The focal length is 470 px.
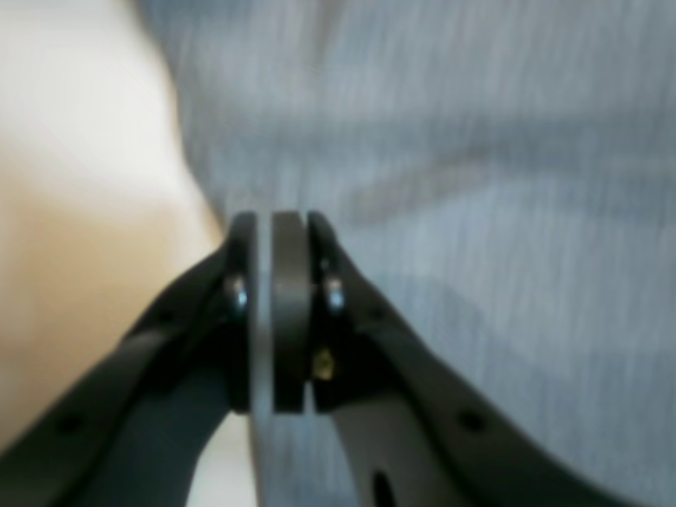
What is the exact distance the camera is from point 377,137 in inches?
7.23

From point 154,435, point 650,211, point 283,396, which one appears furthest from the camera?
point 650,211

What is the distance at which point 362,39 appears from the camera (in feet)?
0.604

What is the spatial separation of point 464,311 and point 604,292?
0.045m

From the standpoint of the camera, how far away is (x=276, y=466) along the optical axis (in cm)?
18.8

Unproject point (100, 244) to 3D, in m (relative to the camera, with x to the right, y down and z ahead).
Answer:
(-0.108, -0.004, 0.201)

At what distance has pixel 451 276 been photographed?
7.04 inches

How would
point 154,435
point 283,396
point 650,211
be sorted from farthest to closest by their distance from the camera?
point 650,211 > point 283,396 > point 154,435

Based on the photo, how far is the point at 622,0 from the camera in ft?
0.561

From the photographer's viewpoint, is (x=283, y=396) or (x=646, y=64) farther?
(x=646, y=64)

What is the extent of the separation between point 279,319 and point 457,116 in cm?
11.9

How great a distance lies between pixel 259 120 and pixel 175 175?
0.141ft

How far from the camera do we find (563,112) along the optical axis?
6.84 inches

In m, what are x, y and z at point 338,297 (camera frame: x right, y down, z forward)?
(0.000, 0.009, 0.091)

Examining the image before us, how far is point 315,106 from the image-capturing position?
186mm

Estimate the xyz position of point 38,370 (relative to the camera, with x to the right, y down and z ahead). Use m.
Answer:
(-0.143, 0.056, 0.206)

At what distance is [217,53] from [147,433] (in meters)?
0.169

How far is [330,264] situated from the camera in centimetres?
9.8

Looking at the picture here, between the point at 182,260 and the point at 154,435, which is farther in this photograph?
the point at 182,260

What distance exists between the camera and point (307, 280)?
0.096 m

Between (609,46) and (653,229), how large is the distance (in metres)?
0.063

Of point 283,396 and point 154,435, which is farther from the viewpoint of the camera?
point 283,396

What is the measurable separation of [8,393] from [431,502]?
0.230 meters
